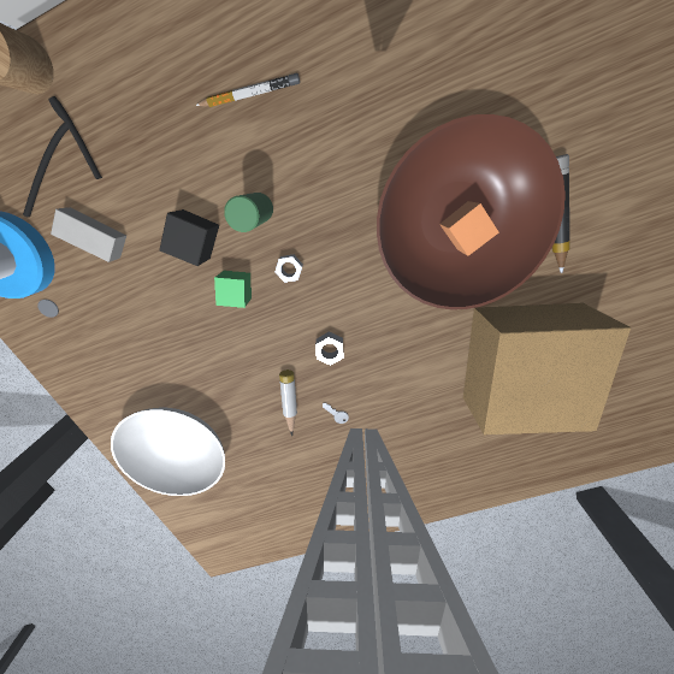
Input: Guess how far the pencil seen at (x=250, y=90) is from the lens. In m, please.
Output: roughly 0.305m
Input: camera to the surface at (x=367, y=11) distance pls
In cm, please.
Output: roughly 28.8cm
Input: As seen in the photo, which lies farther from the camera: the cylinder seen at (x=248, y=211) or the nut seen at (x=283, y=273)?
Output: the nut
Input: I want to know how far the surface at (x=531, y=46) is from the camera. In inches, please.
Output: roughly 11.7in
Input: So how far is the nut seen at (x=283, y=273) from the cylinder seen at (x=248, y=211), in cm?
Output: roughly 9.3cm
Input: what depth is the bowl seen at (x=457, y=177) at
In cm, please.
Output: roughly 33.6cm
